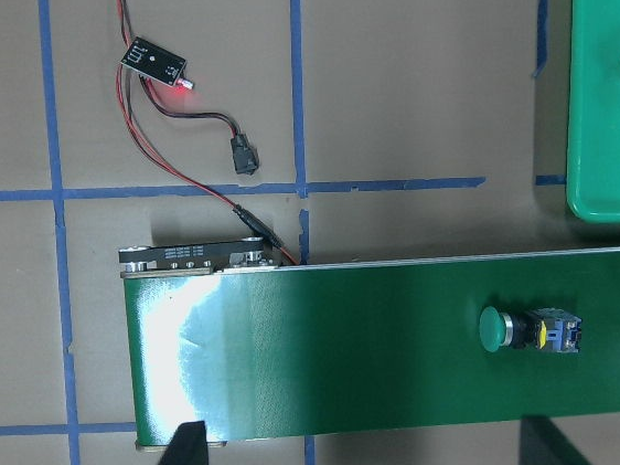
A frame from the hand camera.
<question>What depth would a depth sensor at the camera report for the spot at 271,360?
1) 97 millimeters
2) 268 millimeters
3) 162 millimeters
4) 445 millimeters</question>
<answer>4)</answer>
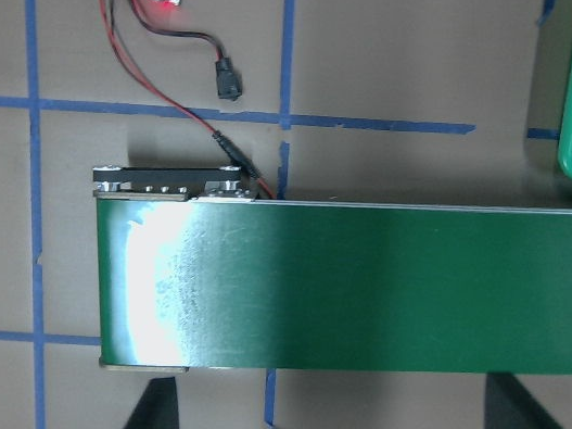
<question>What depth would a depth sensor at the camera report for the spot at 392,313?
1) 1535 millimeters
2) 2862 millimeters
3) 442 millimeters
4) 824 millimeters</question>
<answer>3)</answer>
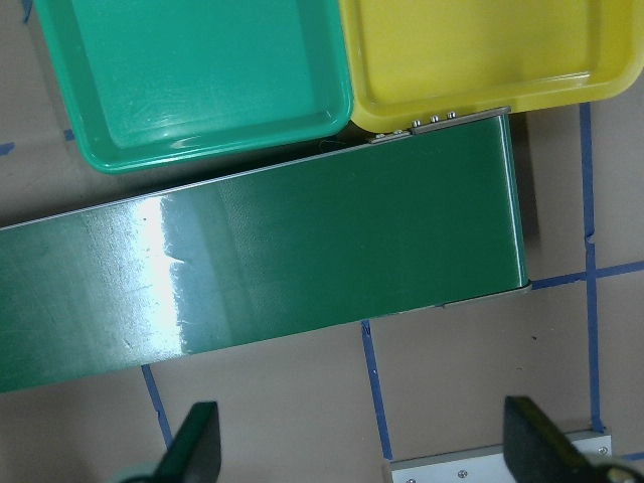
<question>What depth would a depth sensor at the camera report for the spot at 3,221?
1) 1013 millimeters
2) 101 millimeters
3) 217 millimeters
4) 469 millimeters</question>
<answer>4)</answer>
